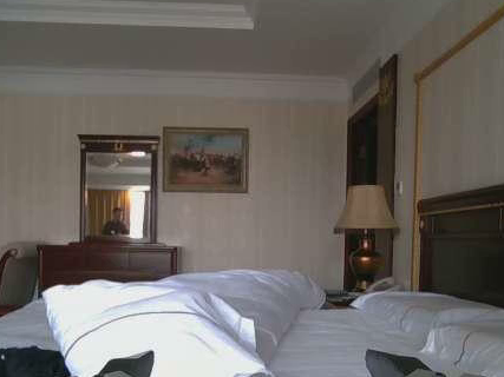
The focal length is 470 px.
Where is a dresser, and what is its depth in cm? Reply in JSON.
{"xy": [72, 264], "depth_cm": 380.4}
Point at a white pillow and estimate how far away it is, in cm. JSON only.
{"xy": [104, 321], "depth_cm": 92.4}
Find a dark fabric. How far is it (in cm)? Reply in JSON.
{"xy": [19, 371], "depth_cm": 95.0}
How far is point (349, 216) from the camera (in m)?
3.06
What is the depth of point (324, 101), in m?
4.32
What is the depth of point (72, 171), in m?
4.23
